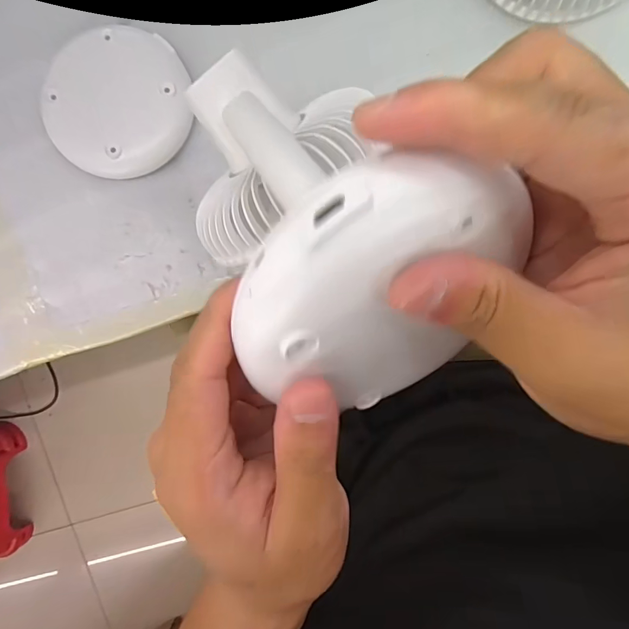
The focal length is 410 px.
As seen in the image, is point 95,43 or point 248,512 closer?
point 248,512

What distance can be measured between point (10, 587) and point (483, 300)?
2636 millimetres

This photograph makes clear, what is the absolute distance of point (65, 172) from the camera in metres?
0.303

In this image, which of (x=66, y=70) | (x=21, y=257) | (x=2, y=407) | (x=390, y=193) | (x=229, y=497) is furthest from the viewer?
(x=2, y=407)

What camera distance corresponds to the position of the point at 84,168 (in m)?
0.301

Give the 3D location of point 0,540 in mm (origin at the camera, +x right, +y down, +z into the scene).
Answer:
(-898, 648, 1168)

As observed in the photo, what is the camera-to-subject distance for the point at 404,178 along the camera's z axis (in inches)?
3.98

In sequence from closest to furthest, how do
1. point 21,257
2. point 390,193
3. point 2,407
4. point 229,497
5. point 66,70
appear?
1. point 390,193
2. point 229,497
3. point 66,70
4. point 21,257
5. point 2,407

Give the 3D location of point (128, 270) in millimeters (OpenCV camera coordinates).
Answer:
(-145, -34, 318)

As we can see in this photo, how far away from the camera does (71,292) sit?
332 mm

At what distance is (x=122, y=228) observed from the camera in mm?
307

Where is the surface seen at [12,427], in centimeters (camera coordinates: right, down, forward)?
(-89.9, 33.5, 121.2)

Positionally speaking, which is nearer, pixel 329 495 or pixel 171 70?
pixel 329 495

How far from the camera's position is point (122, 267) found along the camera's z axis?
1.042ft

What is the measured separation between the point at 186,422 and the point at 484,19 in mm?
328

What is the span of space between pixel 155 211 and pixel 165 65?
0.105m

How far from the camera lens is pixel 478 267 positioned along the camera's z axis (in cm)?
10.9

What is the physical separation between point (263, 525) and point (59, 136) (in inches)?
12.16

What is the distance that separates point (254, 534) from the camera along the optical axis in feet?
0.444

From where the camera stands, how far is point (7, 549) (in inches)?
47.31

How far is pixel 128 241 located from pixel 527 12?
0.324 metres

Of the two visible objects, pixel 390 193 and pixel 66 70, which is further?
pixel 66 70

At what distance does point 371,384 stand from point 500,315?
61mm
